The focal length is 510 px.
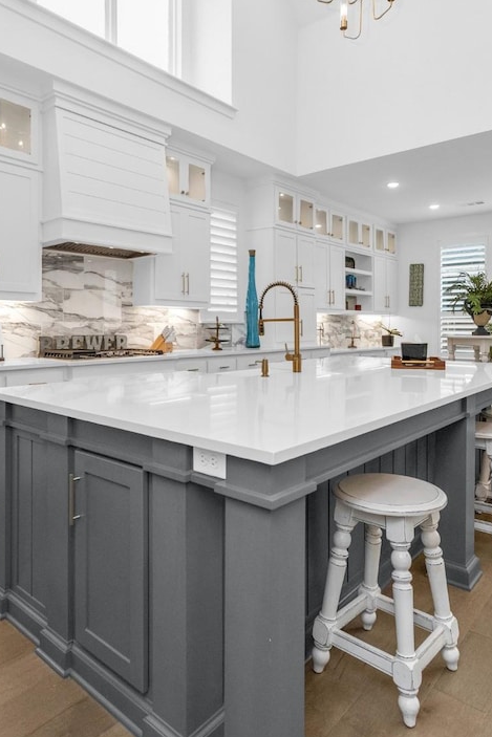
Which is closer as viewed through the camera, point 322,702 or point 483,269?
point 322,702

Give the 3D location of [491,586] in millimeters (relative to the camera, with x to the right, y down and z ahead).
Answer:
(1080, 947, 2329)

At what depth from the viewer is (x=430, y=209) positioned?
753 centimetres

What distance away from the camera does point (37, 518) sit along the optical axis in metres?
1.89

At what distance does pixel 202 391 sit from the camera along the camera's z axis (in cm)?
201

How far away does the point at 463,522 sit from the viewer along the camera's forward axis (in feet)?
7.49

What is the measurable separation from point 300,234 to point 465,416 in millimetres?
4505

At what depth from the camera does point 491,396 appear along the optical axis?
2558 millimetres

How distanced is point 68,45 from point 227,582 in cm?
397

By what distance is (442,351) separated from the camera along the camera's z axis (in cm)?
848

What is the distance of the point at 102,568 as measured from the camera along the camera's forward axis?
161 cm

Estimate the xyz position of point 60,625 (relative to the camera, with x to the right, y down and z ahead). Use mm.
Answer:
(-614, 842, 1802)

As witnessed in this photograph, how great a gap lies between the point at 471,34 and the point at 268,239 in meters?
2.84

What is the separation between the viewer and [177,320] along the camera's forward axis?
5447 mm

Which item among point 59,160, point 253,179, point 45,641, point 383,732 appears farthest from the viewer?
point 253,179

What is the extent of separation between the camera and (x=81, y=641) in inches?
68.5

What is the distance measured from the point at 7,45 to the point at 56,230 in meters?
1.26

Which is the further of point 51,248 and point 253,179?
point 253,179

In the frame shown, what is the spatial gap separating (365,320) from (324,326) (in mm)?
1328

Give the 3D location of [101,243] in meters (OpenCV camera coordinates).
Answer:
(-1.15, -1.00, 3.99)

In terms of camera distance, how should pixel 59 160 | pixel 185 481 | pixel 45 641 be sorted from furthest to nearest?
1. pixel 59 160
2. pixel 45 641
3. pixel 185 481

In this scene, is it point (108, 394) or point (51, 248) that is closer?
point (108, 394)

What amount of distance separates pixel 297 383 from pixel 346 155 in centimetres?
401
